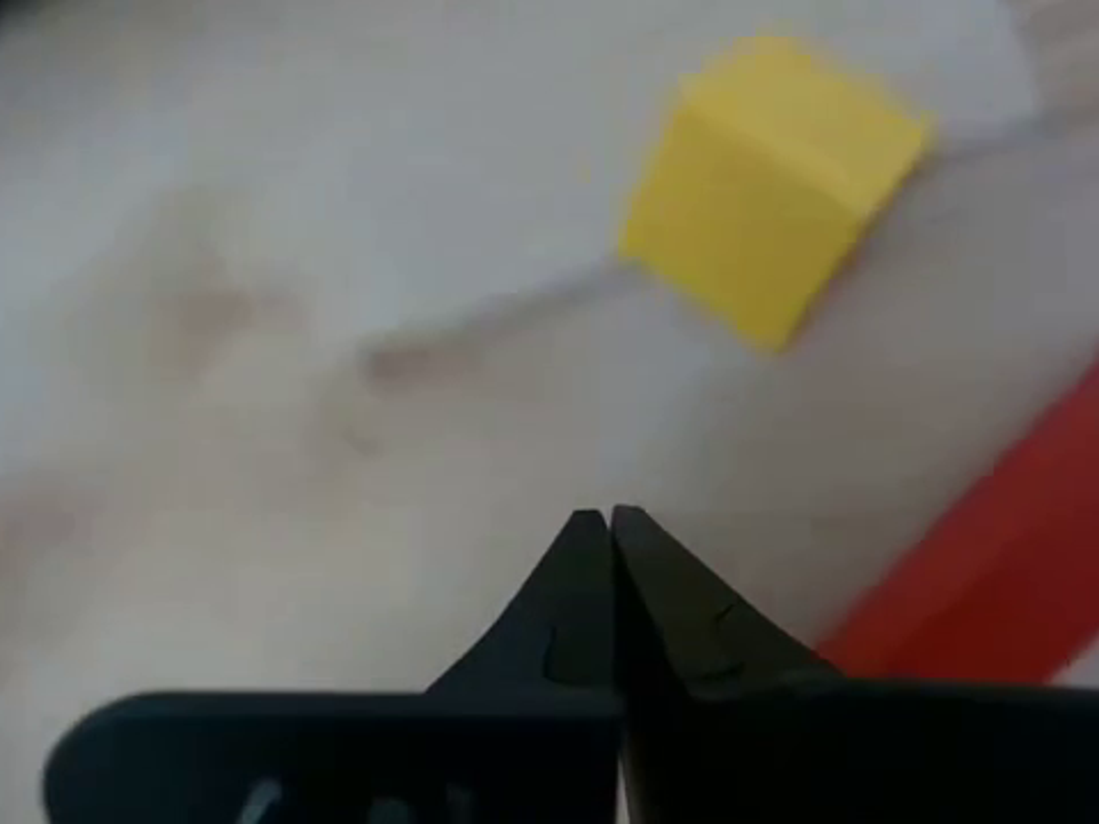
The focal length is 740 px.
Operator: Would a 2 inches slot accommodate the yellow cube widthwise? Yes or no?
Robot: yes
